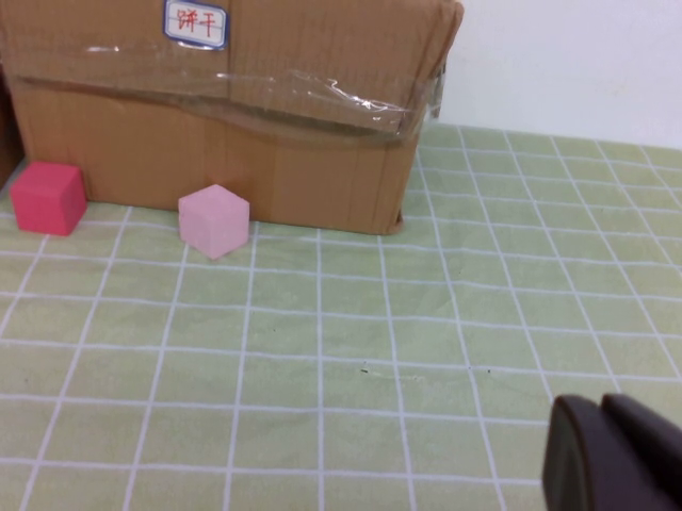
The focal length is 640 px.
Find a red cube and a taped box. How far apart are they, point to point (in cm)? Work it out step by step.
Red cube: at (48, 192), depth ≈ 45.5 cm
Taped box: at (290, 103), depth ≈ 44.5 cm
Offset in the image plane ≈ 18.0 cm
Depth offset = 45.5 - 44.5 = 1.0 cm
Distance = √(offset in the image plane² + depth offset²) = √(18.0² + 1.0²) = 18.0 cm
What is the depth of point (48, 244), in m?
0.467
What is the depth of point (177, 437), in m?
0.366
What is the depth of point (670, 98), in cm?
71.6
